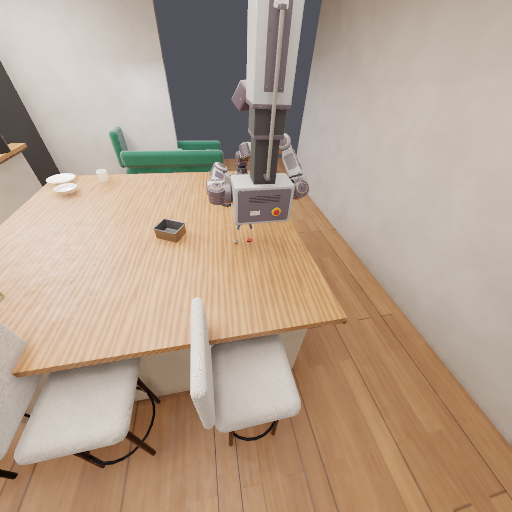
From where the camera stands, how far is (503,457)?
146.6 cm

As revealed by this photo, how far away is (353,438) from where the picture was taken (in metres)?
1.500

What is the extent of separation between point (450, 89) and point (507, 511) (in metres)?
2.716

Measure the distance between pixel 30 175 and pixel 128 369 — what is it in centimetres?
345.8

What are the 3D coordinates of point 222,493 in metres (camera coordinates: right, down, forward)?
(-0.191, 1.356, 1.282)

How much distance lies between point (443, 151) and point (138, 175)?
2.701 m

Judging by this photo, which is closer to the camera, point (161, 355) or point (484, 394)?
point (161, 355)

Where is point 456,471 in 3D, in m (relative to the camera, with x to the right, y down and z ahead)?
(1.253, 1.346, 1.403)

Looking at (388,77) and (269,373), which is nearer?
(269,373)

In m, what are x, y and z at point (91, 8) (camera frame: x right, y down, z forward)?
(-1.983, -2.984, 2.707)

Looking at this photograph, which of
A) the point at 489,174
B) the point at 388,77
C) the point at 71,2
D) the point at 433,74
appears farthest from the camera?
the point at 71,2

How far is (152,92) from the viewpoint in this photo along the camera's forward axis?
3337mm

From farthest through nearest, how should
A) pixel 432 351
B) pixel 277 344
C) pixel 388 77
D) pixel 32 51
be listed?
pixel 32 51
pixel 388 77
pixel 432 351
pixel 277 344

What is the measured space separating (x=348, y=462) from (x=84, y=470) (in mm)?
1593

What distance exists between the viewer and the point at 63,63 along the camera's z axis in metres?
2.959

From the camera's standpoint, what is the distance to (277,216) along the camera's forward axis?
3.872 feet

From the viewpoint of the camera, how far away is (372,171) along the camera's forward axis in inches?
98.74

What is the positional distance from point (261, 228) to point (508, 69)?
1757 millimetres

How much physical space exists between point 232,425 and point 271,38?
1.433 m

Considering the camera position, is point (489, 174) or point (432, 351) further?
point (432, 351)

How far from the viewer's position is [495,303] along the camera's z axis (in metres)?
1.517

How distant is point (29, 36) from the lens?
108.33 inches

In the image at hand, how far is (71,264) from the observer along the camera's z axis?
1.311 metres
